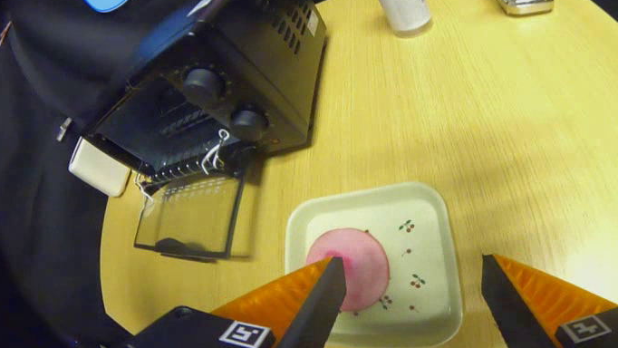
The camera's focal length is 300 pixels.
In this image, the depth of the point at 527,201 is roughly 175 millimeters.
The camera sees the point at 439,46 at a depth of 299 millimeters.
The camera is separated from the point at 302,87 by 319 millimeters.
